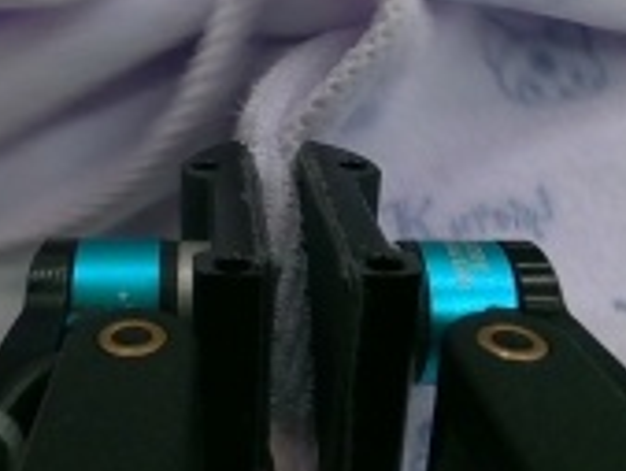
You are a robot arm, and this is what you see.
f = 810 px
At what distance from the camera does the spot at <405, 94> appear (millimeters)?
123 mm.
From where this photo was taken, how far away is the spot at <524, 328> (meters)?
0.078 m.
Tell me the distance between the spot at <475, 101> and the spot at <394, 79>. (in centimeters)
1.6 cm.
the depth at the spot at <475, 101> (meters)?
0.129 m.
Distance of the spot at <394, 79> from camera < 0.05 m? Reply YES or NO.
NO.
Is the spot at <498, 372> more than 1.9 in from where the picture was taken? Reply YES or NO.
YES.
